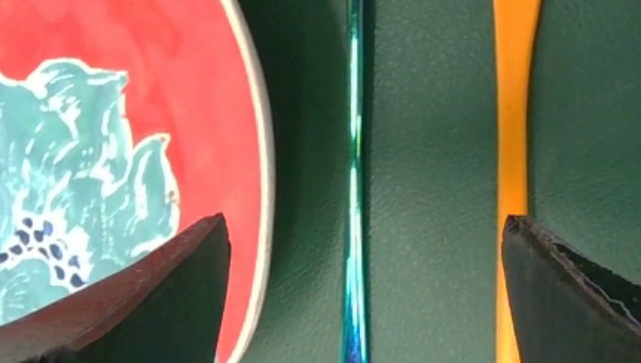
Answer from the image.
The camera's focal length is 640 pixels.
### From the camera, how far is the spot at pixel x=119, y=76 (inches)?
8.2

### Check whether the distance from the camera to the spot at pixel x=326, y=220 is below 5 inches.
no

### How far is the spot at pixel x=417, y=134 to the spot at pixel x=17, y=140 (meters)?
0.151

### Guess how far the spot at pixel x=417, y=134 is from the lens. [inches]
6.9

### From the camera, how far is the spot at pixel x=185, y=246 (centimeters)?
12.2

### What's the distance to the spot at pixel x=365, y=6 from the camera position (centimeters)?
17.2

